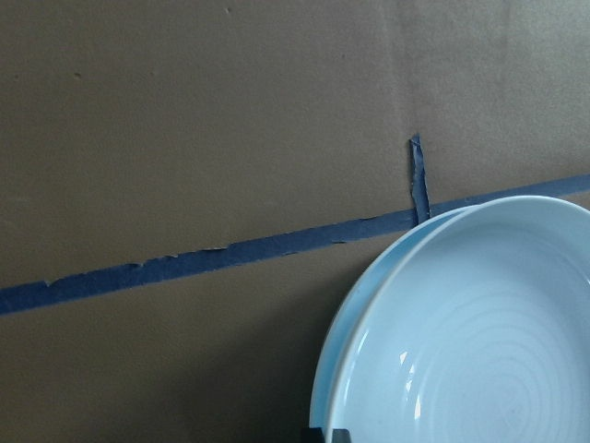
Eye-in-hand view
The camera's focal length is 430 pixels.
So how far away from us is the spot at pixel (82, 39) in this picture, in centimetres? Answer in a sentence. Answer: The spot at pixel (82, 39) sits 16.9 cm from the camera.
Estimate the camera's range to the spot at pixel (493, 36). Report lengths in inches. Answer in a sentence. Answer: The spot at pixel (493, 36) has a depth from the camera of 9.0 in.
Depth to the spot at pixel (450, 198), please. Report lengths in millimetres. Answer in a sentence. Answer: The z-distance from the camera to the spot at pixel (450, 198) is 217 mm.
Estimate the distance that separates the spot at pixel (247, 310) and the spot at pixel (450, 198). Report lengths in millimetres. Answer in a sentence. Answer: As the crow flies, the spot at pixel (247, 310) to the spot at pixel (450, 198) is 115 mm.
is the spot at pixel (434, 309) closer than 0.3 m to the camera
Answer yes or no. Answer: yes
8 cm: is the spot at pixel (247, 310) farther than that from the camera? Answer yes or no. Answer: yes
